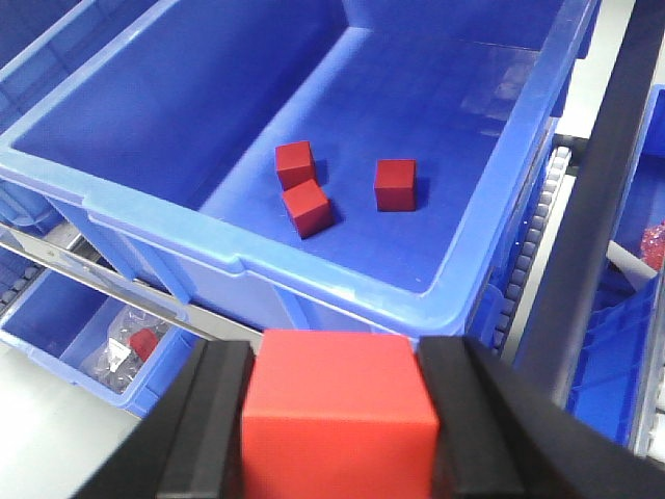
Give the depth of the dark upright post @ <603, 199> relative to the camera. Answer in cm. about 44.6cm
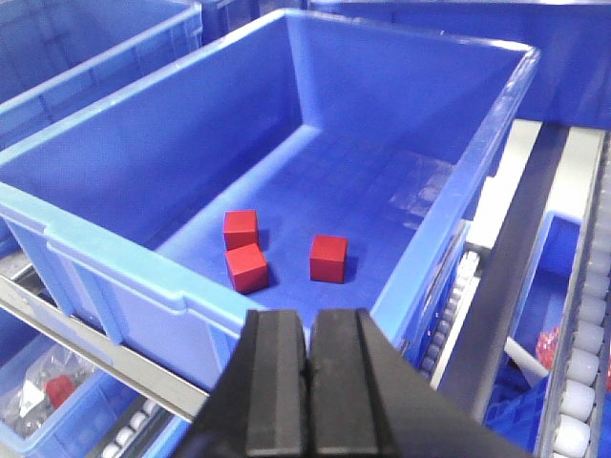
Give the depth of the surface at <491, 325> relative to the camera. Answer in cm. about 43.6cm
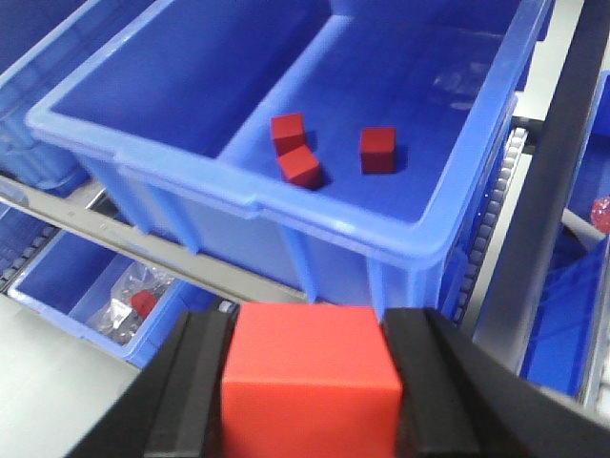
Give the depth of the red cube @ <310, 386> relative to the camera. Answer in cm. about 8.8cm
